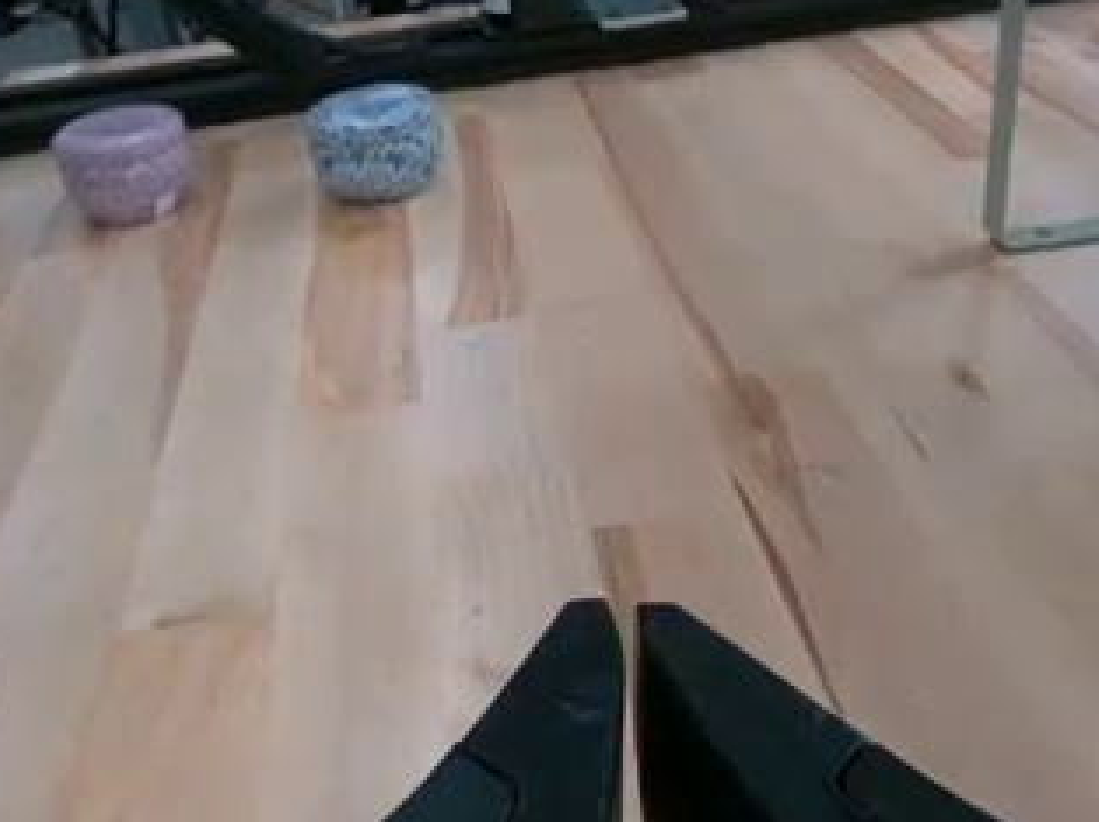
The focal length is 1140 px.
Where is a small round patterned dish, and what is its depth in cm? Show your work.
Location: (376, 124)
Edges: (309, 143), (439, 143)
Size in the image = 439 - 309 = 130 px
Actual size ≈ 5.8 cm
Distance = focal length × actual size / size in the image = 1140 × 5.8 / 130 = 50.9 cm
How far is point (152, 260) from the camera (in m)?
0.498
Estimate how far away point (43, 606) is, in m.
0.318
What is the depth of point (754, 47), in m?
0.647
